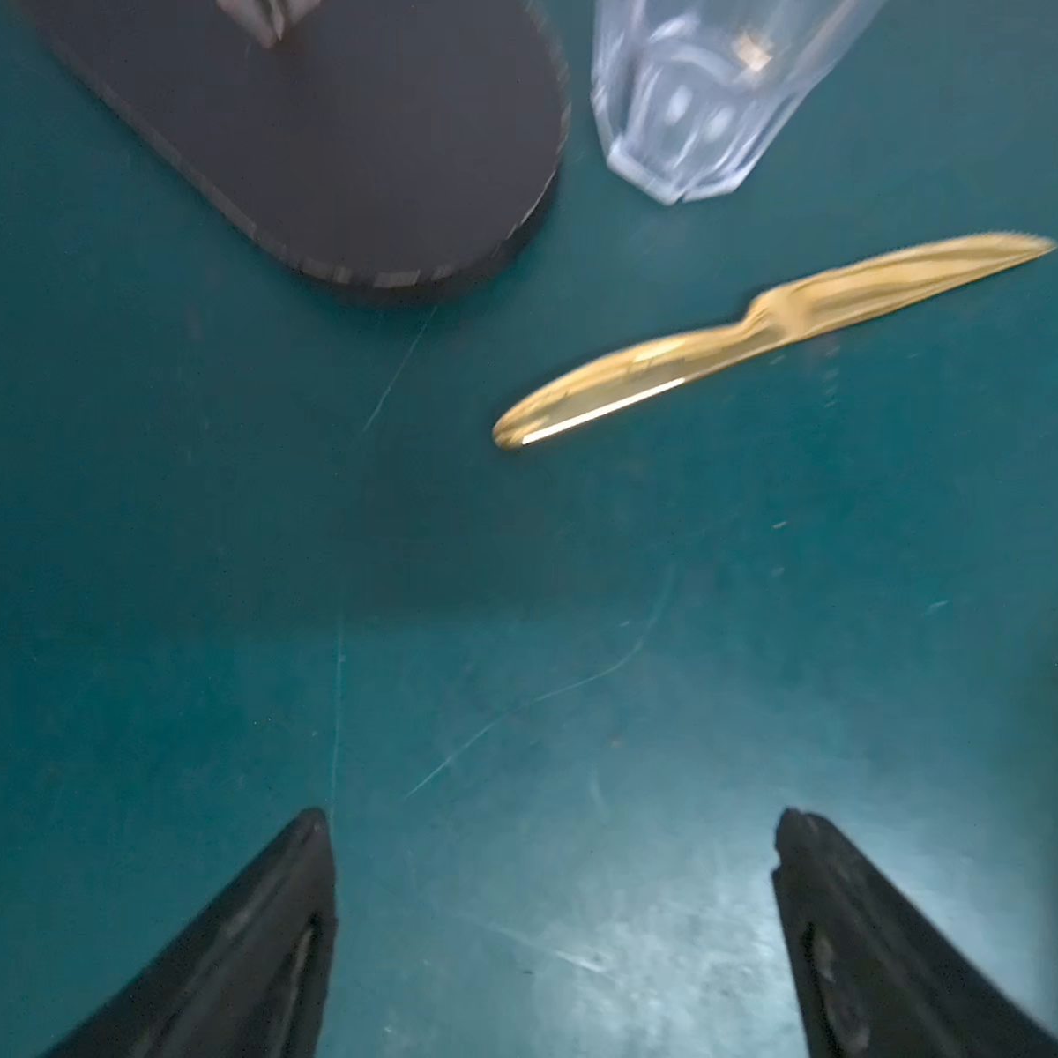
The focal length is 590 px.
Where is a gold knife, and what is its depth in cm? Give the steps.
Location: (833, 299)
Edge pixels: (496, 423), (1014, 232)
Span in the image = √((1014 − 496)² + (423 − 232)²) = 552 px
Actual span ≈ 20.6 cm
Depth = focal length × actual span / span in the image = 590 × 20.6 / 552 = 22.0 cm
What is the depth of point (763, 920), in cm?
18.6
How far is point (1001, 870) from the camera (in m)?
0.194
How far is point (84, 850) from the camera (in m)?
0.172
